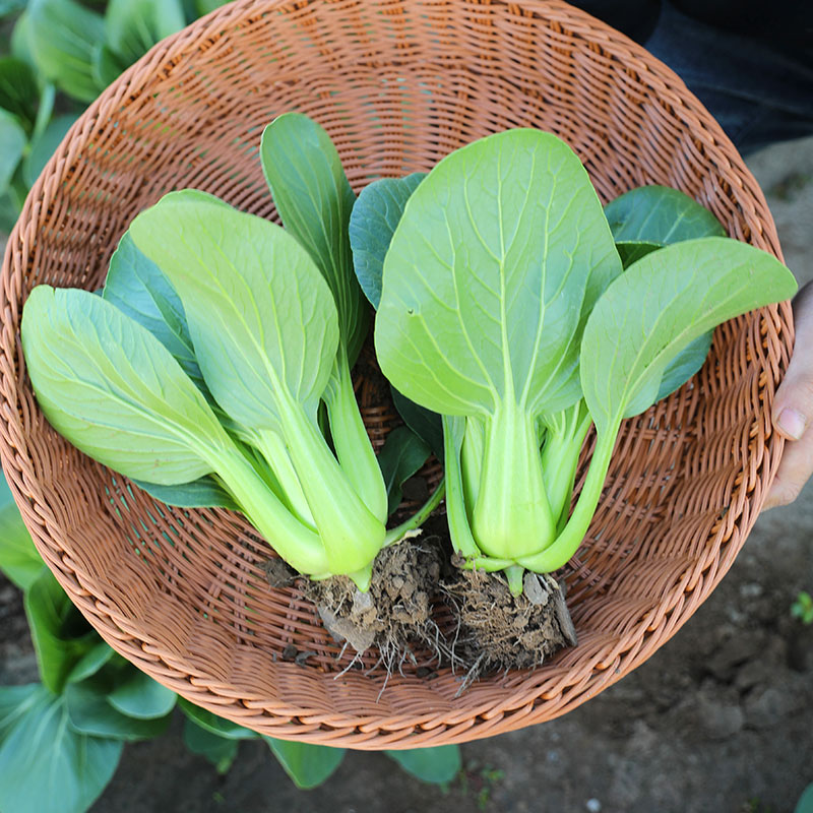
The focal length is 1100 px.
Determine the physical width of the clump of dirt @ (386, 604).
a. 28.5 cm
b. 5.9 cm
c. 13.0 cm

b

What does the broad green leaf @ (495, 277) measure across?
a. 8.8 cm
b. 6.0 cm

a

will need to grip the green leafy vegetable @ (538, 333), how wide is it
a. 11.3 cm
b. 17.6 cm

b

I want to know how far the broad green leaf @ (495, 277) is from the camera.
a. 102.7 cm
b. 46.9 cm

b

